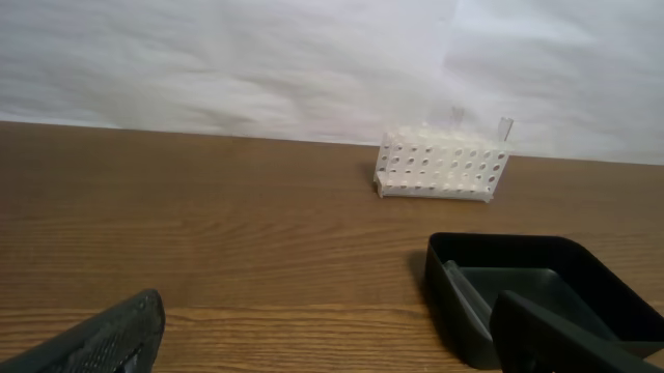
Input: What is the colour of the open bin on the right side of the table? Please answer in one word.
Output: Black
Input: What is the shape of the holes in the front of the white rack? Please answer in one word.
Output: Round
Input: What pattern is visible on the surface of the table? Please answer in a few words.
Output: Brown wood grain
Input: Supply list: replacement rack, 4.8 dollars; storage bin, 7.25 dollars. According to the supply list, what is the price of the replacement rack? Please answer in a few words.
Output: 4.8 dollars
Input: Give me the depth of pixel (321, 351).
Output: Roughly 27.0 cm.
